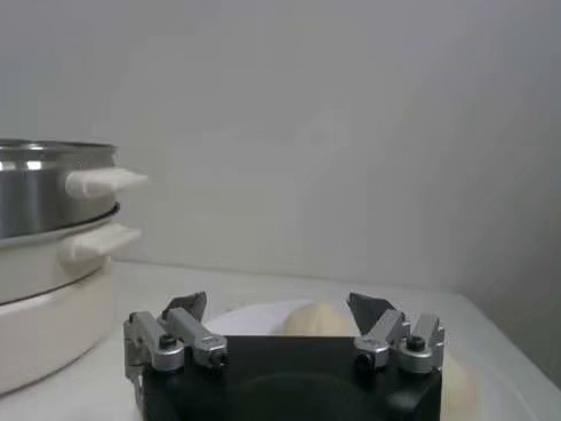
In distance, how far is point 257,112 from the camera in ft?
1.995

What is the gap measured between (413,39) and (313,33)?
0.482 feet

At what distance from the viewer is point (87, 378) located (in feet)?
1.141

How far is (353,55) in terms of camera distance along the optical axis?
0.571 meters

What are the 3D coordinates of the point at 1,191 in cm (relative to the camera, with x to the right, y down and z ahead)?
(-21.7, -1.5, 27.8)

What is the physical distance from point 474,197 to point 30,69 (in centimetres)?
78.8

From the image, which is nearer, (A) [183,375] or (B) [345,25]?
(A) [183,375]

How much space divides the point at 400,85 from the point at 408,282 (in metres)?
0.313

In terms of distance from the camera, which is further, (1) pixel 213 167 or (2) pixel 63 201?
(1) pixel 213 167

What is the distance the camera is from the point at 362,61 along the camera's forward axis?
571 mm

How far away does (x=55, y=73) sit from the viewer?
644 millimetres

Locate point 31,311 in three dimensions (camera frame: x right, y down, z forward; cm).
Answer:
(-21.4, 8.7, 30.8)

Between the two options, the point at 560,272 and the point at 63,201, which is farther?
the point at 560,272

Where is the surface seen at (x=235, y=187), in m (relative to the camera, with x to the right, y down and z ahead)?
(-0.076, -0.039, 0.631)

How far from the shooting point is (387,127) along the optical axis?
0.583 metres

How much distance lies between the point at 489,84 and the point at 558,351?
0.444m

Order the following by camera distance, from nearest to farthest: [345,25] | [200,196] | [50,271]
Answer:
[50,271]
[345,25]
[200,196]

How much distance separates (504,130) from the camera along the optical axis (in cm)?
56.7

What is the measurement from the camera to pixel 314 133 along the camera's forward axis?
1.964ft

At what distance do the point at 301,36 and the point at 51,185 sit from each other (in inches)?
16.94

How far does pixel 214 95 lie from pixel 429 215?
15.66 inches

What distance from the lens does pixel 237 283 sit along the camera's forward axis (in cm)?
61.4

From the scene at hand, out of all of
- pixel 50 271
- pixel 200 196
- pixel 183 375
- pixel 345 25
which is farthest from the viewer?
pixel 200 196
